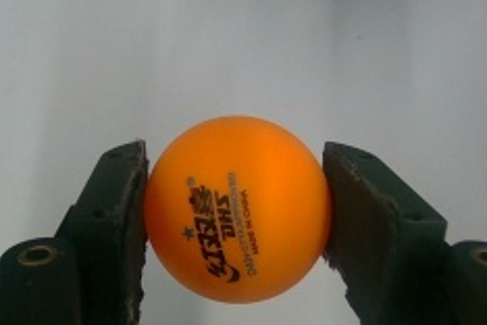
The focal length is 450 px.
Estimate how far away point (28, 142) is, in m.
0.291
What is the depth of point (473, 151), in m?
0.235
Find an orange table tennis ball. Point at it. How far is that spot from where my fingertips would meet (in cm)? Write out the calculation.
Where the fingertips would meet: at (234, 180), depth ~ 11.4 cm
Orange table tennis ball: at (236, 198), depth ~ 7.4 cm
Forward = object depth - fingertip depth = 7.4 - 11.4 = -4.0 cm
Right of the fingertips ~ -0.3 cm
Down from the fingertips ~ 0.1 cm
Straight-line distance = sqrt(forward**2 + right**2 + down**2) = sqrt((-4.0)**2 + (-0.3)**2 + 0.1**2) = 4.0 cm
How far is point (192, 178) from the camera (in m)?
0.077
